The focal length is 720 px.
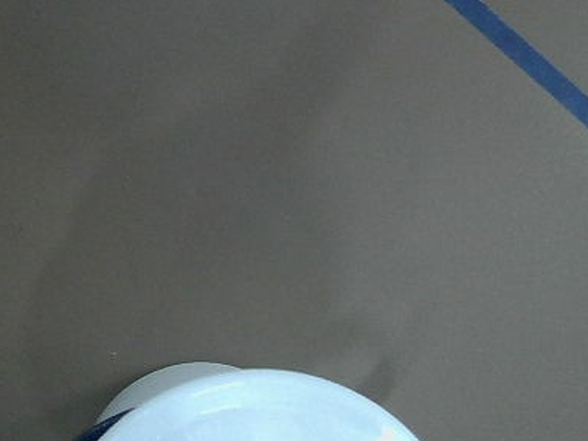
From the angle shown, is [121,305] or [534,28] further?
[534,28]

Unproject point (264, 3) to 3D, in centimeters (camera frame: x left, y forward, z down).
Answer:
(1.2, 29.6, -8.9)

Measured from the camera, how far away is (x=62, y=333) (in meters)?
0.282

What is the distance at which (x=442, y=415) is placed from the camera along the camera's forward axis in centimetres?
30.0

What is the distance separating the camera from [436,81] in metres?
0.303

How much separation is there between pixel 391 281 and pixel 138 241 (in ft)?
0.341

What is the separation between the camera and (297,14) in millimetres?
297

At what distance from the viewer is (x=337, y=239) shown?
0.974 feet

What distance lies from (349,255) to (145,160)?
92mm

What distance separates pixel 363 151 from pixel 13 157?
142mm

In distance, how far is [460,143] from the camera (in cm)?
30.4

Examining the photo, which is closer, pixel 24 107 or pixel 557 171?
pixel 24 107

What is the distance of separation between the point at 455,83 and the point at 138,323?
6.38 inches

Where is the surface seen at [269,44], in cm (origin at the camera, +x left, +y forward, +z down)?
(1.0, 29.6, -7.2)

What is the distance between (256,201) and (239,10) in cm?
7.9

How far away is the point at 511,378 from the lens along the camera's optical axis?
0.996 ft

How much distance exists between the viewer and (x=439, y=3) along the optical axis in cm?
30.5

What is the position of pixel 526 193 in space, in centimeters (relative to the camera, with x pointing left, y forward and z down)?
(-9.4, 30.6, -1.1)

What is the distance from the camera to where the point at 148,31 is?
290mm

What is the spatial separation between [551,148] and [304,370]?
0.136m
